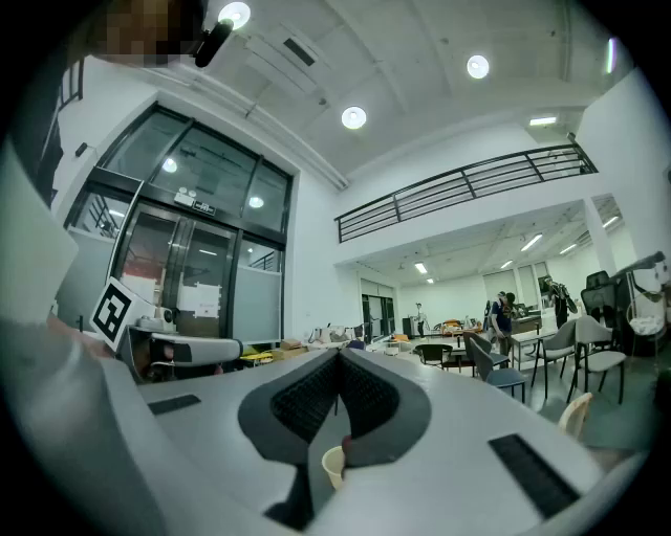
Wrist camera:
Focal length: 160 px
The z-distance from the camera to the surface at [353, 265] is 4.59 metres.
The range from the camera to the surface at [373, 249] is 3.30 metres.
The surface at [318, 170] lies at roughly 3.91 metres from the camera.
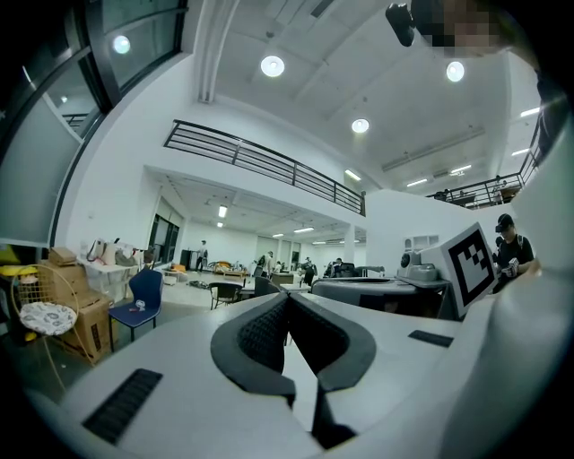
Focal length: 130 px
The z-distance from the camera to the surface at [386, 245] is 3.75 metres.
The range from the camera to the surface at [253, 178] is 2.82 metres.
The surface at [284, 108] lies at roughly 3.56 metres from the camera.
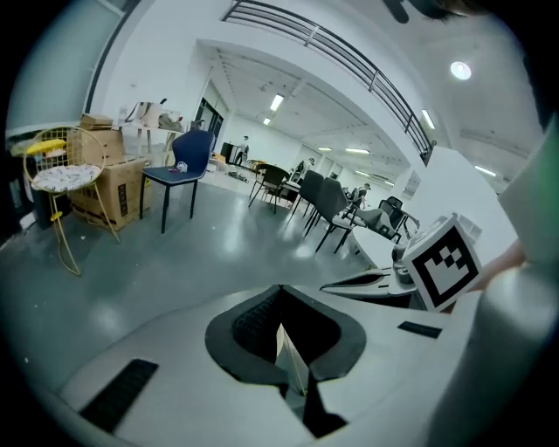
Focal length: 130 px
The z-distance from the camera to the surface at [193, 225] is 1.13 metres.
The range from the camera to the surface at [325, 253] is 1.64 metres.
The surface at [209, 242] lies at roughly 1.04 metres from the camera.
